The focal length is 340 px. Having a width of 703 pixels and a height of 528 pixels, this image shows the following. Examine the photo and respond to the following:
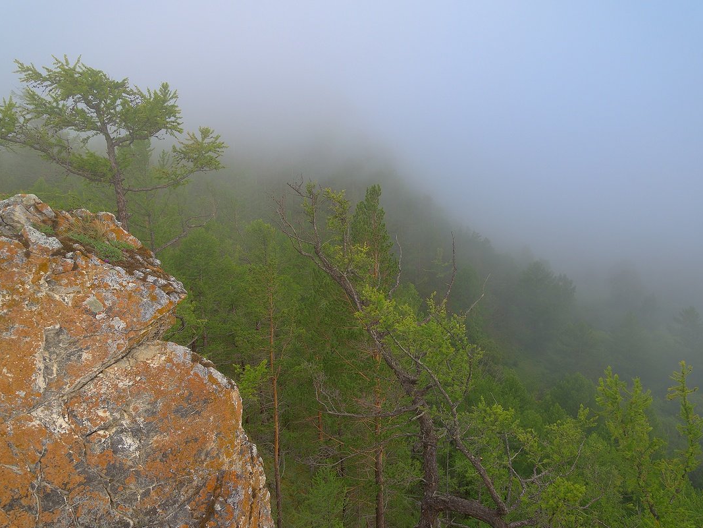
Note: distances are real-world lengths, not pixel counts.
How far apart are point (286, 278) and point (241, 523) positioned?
464 inches

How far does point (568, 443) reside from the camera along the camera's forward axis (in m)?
8.09

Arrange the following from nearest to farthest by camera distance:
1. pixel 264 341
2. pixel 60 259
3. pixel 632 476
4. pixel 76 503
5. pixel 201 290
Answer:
pixel 76 503, pixel 60 259, pixel 632 476, pixel 264 341, pixel 201 290

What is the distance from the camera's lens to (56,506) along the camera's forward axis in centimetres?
386

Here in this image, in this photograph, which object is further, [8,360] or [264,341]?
[264,341]

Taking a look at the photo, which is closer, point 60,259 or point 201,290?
point 60,259

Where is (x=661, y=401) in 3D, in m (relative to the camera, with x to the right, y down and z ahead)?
(43.46, 19.26, 46.48)

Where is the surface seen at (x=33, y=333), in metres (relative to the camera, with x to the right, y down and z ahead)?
(-3.75, 0.82, 4.18)

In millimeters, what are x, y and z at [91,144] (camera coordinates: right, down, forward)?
(-35896, -16452, 48660)

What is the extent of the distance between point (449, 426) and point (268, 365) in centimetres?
799

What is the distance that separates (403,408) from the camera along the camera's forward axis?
7619 mm

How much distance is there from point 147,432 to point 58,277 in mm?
2299

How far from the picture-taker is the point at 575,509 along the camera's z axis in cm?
631

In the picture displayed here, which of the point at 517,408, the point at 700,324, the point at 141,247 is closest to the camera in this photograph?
the point at 141,247

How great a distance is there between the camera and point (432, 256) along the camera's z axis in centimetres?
5779

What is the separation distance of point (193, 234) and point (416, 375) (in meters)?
12.8

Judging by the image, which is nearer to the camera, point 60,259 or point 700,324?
point 60,259

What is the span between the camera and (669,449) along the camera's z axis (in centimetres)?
3090

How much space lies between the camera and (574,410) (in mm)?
25049

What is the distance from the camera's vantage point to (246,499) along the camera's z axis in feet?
15.9

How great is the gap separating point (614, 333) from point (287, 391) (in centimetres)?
6917

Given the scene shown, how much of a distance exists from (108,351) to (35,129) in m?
9.36

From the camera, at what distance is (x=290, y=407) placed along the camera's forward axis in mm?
13841
